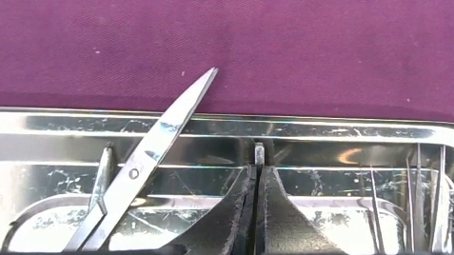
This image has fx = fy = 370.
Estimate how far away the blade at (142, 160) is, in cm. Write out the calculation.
Actual size ~ 1.0 cm
Edges: (132, 152), (154, 169)
Size in the image = sqrt((154 - 132)**2 + (169 - 152)**2) = 28 px
Distance = focal length * actual size / size in the image = 370 * 1.0 / 28 = 13.2 cm
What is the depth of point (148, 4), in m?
0.14
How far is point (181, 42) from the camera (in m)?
0.14
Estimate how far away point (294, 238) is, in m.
0.08
